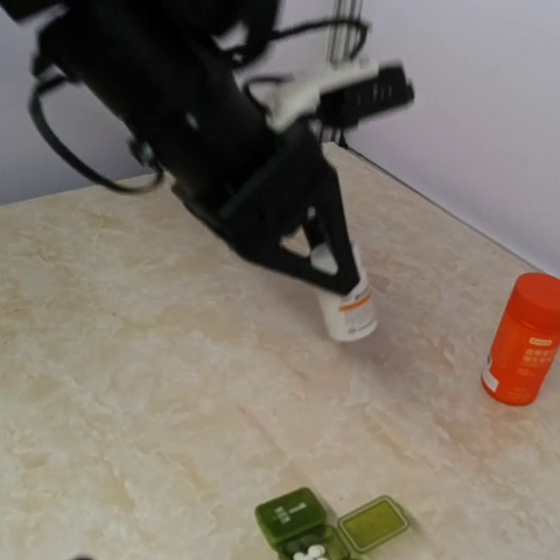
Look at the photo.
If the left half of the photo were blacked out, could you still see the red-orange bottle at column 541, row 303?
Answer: yes
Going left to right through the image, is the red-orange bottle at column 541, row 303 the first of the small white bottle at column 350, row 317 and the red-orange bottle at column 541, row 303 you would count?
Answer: no
